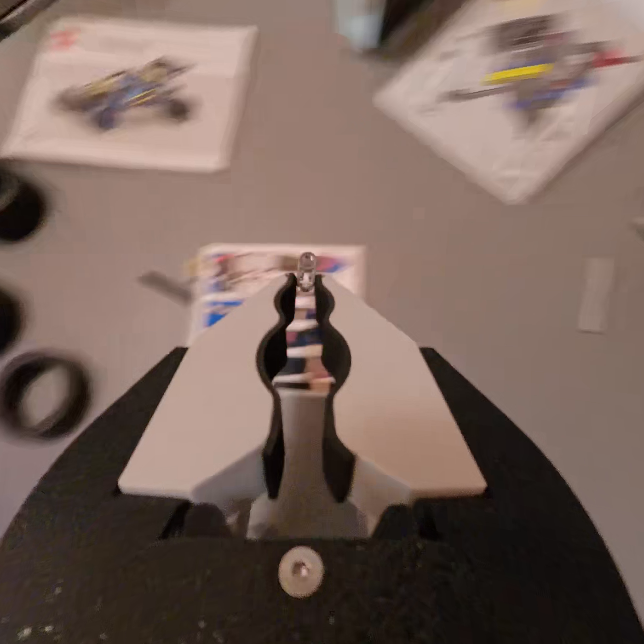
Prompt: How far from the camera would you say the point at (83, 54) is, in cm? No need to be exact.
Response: Around 23 centimeters

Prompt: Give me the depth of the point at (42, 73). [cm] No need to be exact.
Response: Around 22 centimeters

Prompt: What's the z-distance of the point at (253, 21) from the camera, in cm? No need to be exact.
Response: Around 24 centimeters

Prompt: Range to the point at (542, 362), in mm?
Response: Around 185 millimeters

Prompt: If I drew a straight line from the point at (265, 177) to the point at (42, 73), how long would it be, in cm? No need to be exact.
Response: Around 16 centimeters

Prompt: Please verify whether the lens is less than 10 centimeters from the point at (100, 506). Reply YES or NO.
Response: YES

